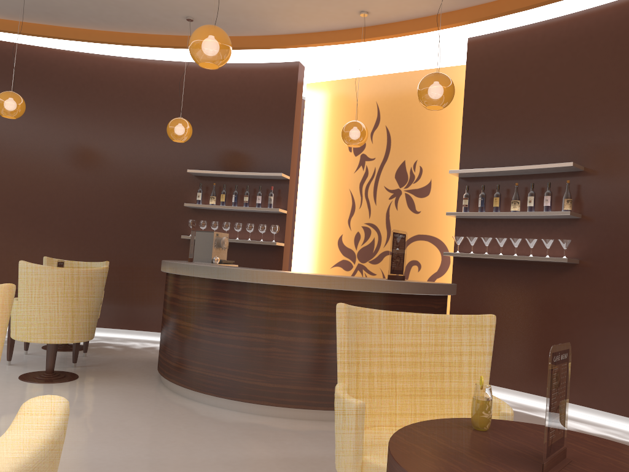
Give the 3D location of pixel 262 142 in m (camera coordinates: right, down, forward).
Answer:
(-0.69, -1.23, 7.21)

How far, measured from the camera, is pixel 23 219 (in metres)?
7.22

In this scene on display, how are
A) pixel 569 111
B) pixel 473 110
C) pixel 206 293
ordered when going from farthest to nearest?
pixel 473 110 > pixel 569 111 > pixel 206 293

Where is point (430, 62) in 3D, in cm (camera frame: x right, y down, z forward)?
(150, -223, 701)

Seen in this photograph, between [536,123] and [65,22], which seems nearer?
[536,123]

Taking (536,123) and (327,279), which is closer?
(327,279)

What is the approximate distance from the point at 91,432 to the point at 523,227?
4.24 m

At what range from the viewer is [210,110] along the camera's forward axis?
7398 millimetres

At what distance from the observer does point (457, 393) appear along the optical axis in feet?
8.13

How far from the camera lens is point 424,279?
6829 mm

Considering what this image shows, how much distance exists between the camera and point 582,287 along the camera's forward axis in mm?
4985

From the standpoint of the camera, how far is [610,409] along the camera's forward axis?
470 centimetres

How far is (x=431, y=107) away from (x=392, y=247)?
3.94 feet

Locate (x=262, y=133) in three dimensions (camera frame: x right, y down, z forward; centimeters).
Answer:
(-69, -136, 722)

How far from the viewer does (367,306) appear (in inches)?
166

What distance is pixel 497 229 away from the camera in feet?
18.4

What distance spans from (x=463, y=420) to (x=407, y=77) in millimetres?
5987

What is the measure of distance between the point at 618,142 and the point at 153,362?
5.02 metres

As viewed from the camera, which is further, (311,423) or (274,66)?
(274,66)

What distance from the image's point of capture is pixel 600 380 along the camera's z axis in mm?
4792

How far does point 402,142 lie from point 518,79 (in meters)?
1.84

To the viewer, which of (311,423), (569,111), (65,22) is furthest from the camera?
(65,22)

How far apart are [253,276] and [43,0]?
4668 millimetres
